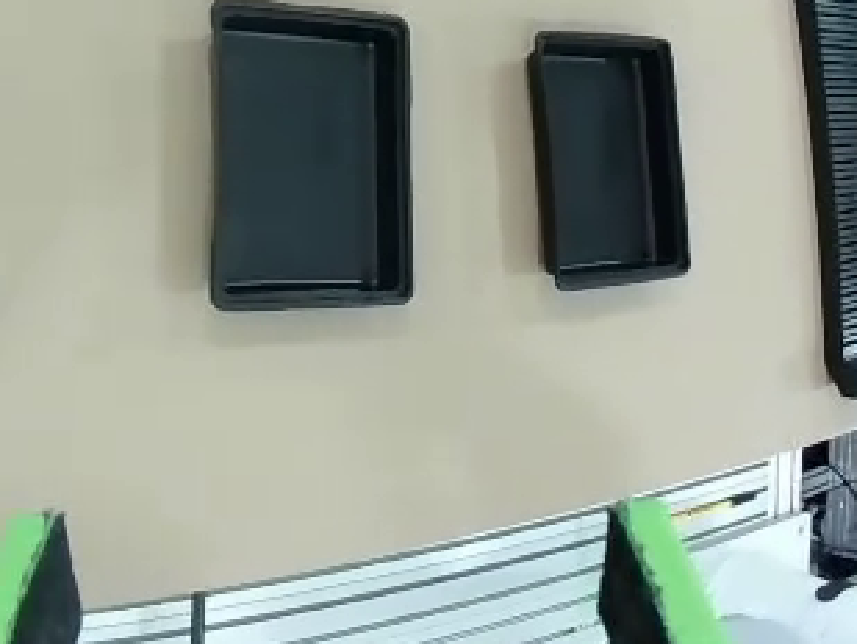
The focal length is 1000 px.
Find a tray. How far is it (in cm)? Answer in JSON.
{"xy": [312, 84], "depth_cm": 65.2}
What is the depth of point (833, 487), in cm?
201.8
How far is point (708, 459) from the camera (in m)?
0.809
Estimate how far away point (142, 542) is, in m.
0.595
